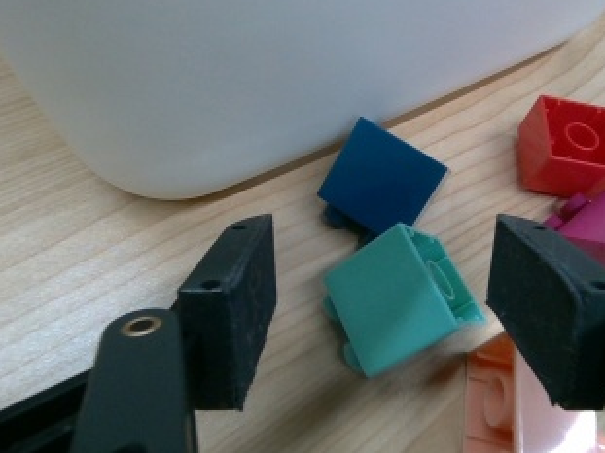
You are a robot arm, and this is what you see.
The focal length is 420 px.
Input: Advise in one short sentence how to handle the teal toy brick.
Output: Grip it firmly by two opposite sides and avoid bumping the dark blue brick beside it.
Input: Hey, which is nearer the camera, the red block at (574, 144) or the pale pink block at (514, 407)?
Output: The pale pink block.
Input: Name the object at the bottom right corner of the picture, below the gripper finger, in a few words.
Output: a pinkish-orange toy brick
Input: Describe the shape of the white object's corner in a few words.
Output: smoothly rounded
